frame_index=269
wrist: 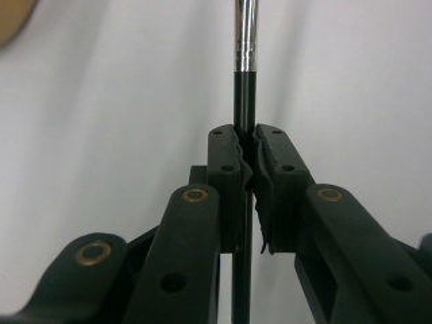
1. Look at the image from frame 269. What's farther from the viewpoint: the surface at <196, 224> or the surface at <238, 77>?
the surface at <238, 77>
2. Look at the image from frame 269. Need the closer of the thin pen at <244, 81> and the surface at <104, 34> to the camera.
the thin pen at <244, 81>
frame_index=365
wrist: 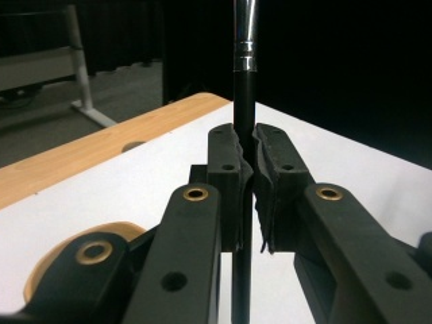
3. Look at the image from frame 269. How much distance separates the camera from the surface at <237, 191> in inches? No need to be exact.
around 3 inches
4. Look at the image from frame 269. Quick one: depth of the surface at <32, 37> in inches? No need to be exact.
around 6 inches
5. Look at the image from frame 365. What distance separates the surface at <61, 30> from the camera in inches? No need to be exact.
around 67 inches
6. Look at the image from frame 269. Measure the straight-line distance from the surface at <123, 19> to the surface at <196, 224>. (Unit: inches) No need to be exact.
around 5 inches
